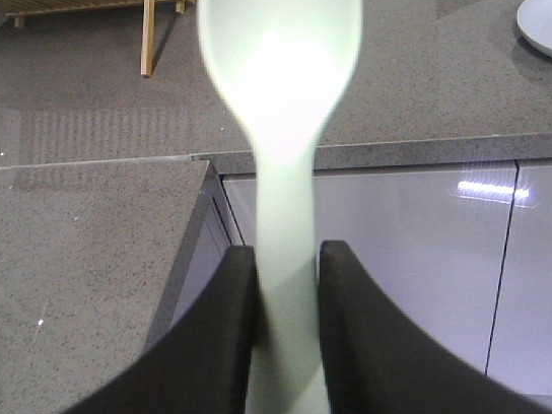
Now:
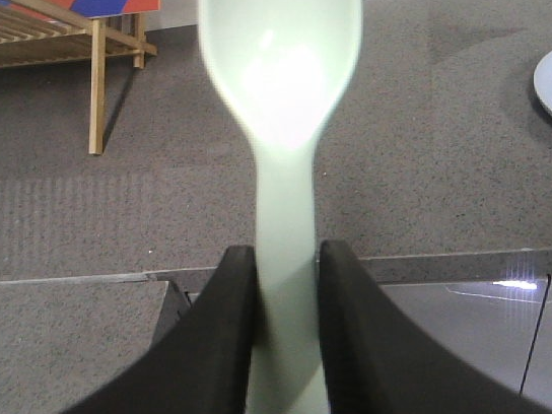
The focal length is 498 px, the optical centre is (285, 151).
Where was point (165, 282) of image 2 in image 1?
[207, 161]
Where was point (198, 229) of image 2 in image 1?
[232, 126]
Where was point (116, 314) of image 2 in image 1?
[168, 181]
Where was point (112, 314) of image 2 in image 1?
[164, 181]
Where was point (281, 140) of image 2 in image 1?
moved
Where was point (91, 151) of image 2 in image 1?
[143, 72]
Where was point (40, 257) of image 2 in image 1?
[104, 146]
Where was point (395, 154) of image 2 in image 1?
[397, 73]
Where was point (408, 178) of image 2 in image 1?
[406, 89]
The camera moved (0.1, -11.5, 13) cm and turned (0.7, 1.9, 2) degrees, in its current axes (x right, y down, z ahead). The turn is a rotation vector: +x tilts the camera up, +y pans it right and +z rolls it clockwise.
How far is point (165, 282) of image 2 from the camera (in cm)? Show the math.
Same point in image 1: (207, 161)
Lens distortion: small
Corrected for the turn = (207, 161) rotated by (-0.7, -1.9, -2) degrees = (190, 170)
Parallax in y = 170 - 282 = -112 px
Pixels from centre = 170 - 151 = 19 px
Depth = (focal length × move down - pixels from centre × move ahead) / parallax = (498 × (-11.5) - 19 × 13) / (-112) = (-5727 - 247) / (-112) = -5974 / (-112) = 53.3 cm
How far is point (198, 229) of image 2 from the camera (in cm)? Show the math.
Same point in image 1: (232, 126)
Lens distortion: small
Corrected for the turn = (232, 126) rotated by (-0.7, -1.9, -2) degrees = (215, 134)
Parallax in y = 134 - 229 = -95 px
Pixels from centre = 134 - 151 = -17 px
Depth = (focal length × move down - pixels from centre × move ahead) / parallax = (498 × (-11.5) - (-17) × 13) / (-95) = (-5727 - (-221)) / (-95) = -5506 / (-95) = 58.0 cm
